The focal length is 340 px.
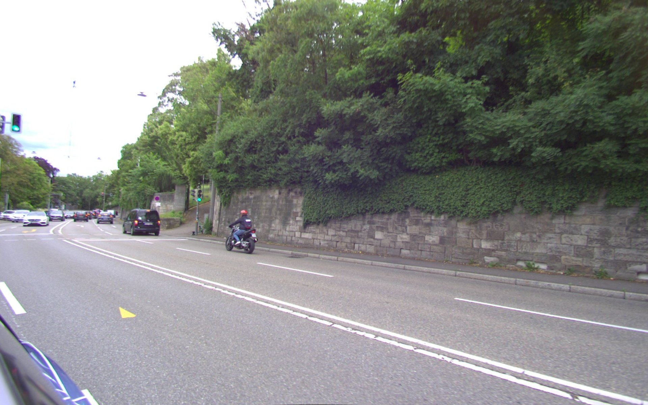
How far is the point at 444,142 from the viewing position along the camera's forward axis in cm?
1104

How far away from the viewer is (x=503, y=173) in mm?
9852

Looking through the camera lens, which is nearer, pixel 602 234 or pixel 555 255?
pixel 602 234

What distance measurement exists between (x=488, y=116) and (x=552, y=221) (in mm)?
3256

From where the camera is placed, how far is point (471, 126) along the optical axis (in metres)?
9.78

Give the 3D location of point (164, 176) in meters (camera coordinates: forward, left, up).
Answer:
(34.77, 15.96, 2.51)

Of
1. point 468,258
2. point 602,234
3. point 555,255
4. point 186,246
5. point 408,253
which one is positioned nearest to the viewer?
point 602,234

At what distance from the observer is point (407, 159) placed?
38.4 feet

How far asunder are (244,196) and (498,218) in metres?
13.8

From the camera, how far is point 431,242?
11.3 m

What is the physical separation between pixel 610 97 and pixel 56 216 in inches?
2544

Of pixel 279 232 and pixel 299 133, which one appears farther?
pixel 279 232

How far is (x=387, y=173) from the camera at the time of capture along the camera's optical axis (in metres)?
12.4

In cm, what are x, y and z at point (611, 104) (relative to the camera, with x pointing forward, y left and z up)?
(801, -695, 225)

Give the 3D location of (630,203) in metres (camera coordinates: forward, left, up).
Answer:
(8.12, -7.50, -0.05)

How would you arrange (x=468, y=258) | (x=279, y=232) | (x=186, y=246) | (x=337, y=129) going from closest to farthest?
(x=468, y=258), (x=337, y=129), (x=186, y=246), (x=279, y=232)

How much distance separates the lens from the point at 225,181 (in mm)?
20960

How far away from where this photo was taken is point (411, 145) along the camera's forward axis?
11655mm

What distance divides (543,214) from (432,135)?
389cm

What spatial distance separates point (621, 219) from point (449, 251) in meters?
4.30

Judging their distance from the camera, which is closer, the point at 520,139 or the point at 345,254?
the point at 520,139

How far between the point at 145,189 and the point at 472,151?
112ft

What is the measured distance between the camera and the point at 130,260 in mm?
9319
